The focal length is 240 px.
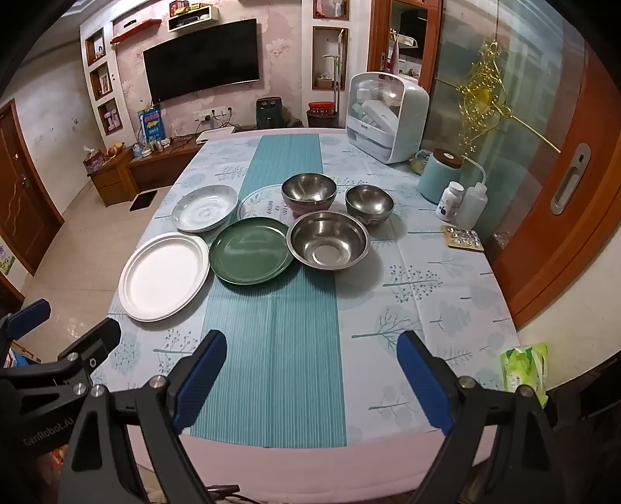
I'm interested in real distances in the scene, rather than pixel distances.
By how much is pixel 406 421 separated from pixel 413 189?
59.7 cm

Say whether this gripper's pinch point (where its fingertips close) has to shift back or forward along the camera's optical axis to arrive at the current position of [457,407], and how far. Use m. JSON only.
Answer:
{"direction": "back", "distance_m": 0.066}

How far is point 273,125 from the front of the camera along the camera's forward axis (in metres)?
1.710

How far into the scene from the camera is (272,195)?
1.917 ft

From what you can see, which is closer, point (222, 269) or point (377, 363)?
point (377, 363)

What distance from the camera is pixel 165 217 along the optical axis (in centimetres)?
54.6

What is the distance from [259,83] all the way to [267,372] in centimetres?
222.9

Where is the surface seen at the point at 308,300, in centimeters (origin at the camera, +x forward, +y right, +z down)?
(40.4, -0.5, 5.7)

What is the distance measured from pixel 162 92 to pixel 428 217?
244.3cm

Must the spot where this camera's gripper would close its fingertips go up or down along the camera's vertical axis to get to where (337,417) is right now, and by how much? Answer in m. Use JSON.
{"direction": "down", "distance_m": 0.176}

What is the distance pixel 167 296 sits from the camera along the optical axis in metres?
0.399

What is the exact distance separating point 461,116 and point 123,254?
2190 mm

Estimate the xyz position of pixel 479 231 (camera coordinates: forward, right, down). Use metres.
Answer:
(0.525, 0.457, -0.098)

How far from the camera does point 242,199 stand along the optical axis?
0.576 meters

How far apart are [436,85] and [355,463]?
106.1 centimetres

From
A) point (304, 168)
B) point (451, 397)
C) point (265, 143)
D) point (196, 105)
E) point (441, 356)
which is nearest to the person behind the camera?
point (451, 397)

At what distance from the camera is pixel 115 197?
1811 millimetres

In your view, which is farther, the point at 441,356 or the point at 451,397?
the point at 441,356

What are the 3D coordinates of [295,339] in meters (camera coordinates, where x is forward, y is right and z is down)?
(0.360, -0.026, 0.113)

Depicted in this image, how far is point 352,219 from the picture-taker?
1.500 feet

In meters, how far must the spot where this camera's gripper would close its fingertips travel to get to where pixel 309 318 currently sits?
0.258

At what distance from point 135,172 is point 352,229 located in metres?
2.435

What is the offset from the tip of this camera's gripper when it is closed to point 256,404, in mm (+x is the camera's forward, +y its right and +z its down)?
(165, -80, 161)

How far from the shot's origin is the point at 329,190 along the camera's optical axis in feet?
1.663

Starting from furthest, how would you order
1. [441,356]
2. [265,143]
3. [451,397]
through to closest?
[265,143]
[441,356]
[451,397]

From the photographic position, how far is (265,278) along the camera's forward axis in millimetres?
416

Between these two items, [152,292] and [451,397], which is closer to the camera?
[451,397]
